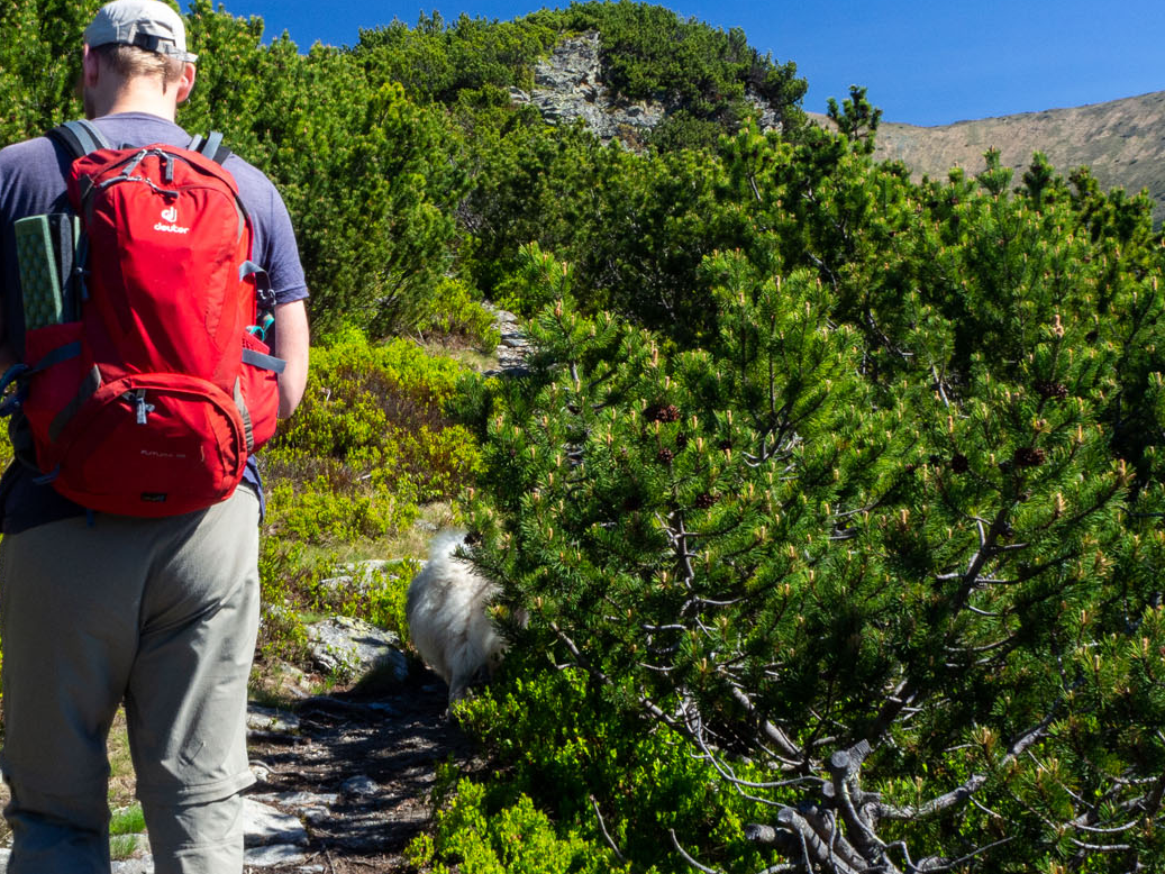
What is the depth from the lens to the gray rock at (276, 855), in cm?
434.2
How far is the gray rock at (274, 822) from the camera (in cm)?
453.1
